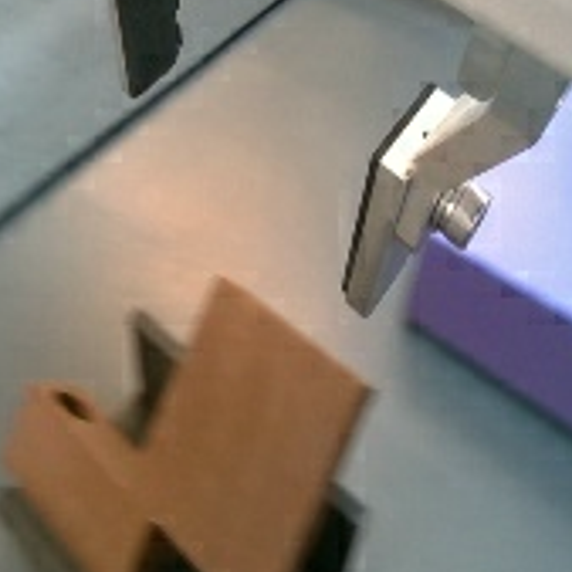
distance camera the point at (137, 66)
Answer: Around 0.15 meters.
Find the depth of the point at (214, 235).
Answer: The depth is 0.34 meters.
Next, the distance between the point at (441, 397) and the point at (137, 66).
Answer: approx 0.21 meters
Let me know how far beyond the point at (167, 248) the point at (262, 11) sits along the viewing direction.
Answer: Estimated 0.17 meters.
